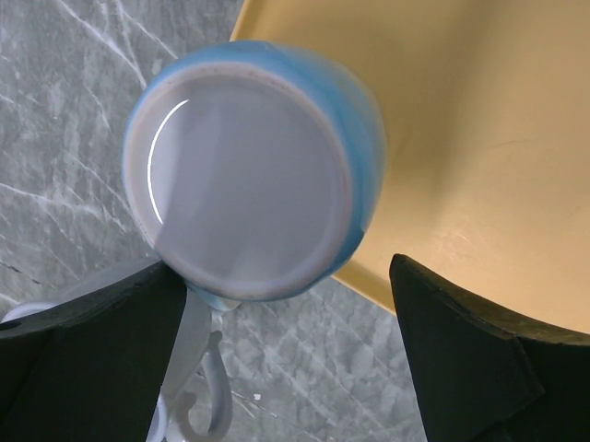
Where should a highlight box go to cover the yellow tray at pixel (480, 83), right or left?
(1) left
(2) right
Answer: 2
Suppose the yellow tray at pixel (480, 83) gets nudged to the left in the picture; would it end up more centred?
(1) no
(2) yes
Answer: 2
